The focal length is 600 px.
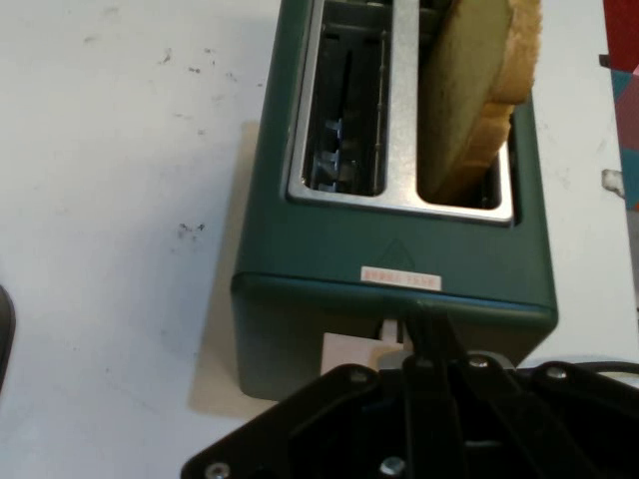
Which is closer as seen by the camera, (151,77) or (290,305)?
(290,305)

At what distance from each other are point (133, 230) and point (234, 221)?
0.222 ft

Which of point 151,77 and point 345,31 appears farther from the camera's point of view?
point 151,77

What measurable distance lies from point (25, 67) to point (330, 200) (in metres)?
0.355

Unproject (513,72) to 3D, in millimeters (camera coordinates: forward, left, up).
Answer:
(231, -73, 63)

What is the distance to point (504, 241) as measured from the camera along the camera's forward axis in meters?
0.236

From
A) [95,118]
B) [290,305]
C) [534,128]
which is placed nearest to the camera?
[290,305]

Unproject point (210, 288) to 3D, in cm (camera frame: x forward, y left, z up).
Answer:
(39.3, 7.1, -3.3)

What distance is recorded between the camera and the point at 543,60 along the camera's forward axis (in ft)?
1.719

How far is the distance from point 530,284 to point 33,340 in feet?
0.955

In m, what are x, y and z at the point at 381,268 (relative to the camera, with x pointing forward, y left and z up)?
(0.224, -0.023, -0.011)

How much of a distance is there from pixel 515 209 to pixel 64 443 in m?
0.271

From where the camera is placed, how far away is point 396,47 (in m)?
0.288

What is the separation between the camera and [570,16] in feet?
1.827

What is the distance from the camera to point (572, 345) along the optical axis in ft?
1.281

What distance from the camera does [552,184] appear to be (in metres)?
0.456

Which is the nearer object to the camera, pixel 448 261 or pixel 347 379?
pixel 347 379

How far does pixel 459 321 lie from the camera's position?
0.224 meters

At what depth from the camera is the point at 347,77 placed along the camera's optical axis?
1.171 feet

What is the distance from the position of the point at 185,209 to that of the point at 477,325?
0.837 feet

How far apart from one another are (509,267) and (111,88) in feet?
1.181

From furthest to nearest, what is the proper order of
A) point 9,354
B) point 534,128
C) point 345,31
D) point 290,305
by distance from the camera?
point 9,354, point 345,31, point 534,128, point 290,305

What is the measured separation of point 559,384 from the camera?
13.2cm
